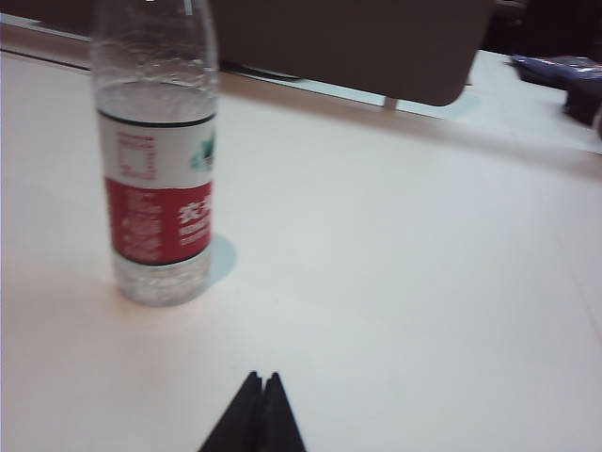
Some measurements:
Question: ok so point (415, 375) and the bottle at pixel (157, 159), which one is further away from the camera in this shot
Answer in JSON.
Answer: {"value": "point (415, 375)"}

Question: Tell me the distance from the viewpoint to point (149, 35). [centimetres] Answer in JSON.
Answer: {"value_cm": 19.9}

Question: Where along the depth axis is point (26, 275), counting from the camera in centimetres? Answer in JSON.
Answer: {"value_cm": 29.1}

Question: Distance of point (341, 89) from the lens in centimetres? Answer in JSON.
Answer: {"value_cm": 74.8}

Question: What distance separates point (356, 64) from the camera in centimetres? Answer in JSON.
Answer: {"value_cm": 66.2}

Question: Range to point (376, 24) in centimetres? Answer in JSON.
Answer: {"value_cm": 62.4}

